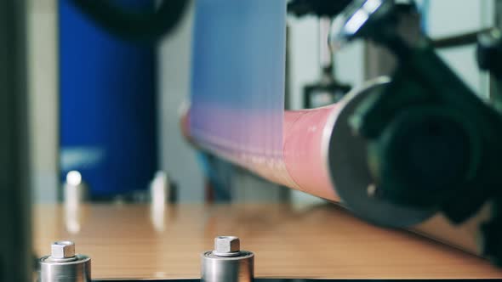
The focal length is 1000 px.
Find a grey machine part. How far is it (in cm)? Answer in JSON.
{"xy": [357, 166], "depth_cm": 135.5}
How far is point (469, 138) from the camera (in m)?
1.279
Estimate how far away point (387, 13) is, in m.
1.258
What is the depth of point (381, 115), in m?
1.258
